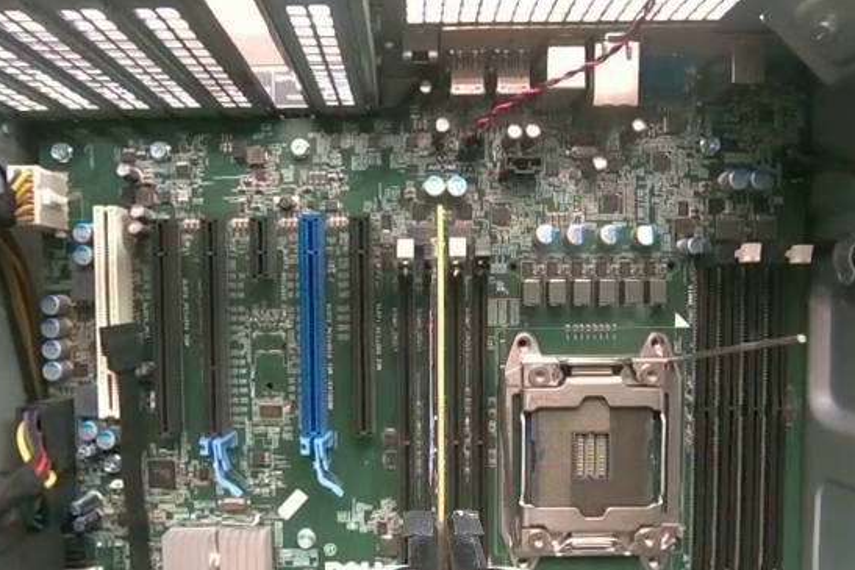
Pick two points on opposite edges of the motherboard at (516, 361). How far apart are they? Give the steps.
True size ≈ 31.8 cm
Edges: (45, 375), (802, 353)
Size in the image = √((802 − 45)² + (375 − 353)²) = 757 px
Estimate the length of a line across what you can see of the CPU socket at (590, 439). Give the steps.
True size ≈ 8.4 cm
Edges: (590, 356), (590, 555)
Size in the image = 555 − 356 = 199 px
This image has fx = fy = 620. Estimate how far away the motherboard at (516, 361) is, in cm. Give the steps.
Distance from the camera = focal length × true size ÷ size in the image = 620 × 31.8 ÷ 757 = 26.0 cm
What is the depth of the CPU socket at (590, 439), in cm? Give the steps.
Distance from the camera = focal length × true size ÷ size in the image = 620 × 8.4 ÷ 199 = 26.2 cm
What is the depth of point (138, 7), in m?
0.160
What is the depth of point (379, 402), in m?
0.261
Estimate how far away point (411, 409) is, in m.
0.257
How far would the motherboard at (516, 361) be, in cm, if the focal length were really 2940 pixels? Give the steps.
Distance from the camera = focal length × true size ÷ size in the image = 2940 × 31.8 ÷ 757 = 123.5 cm
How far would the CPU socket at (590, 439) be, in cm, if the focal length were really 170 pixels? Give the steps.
Distance from the camera = focal length × true size ÷ size in the image = 170 × 8.4 ÷ 199 = 7.2 cm
